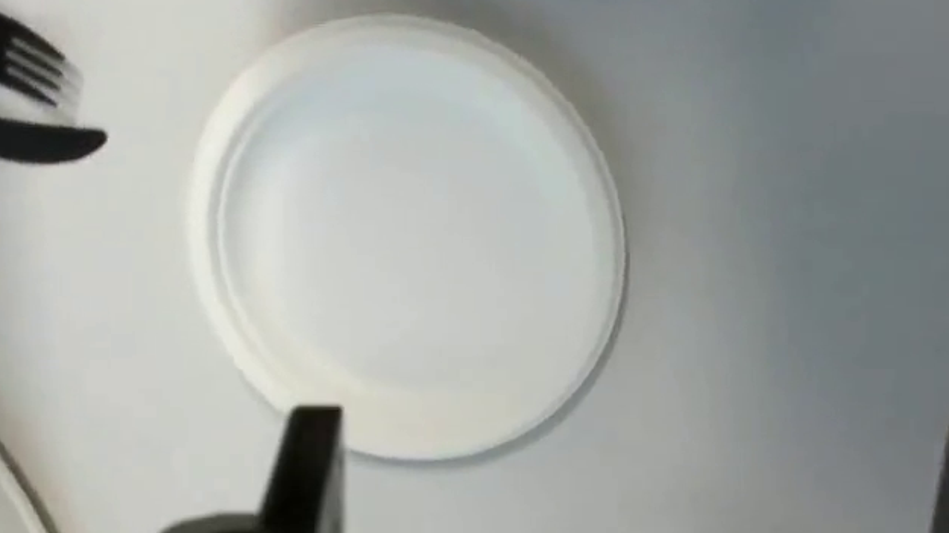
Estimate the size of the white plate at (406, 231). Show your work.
True size ≈ 15.2 cm
Opposite edges: (377, 17), (437, 458)
Size in the image = √((437 − 377)² + (458 − 17)²) = 445 px
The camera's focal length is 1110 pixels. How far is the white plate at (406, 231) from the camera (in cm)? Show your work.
Depth = focal length × true size ÷ size in the image = 1110 × 15.2 ÷ 445 = 37.9 cm
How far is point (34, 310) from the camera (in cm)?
43.2
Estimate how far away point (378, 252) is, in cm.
38.4
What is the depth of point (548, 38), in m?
0.35
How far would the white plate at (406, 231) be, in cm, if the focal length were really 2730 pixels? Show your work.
Depth = focal length × true size ÷ size in the image = 2730 × 15.2 ÷ 445 = 93.2 cm
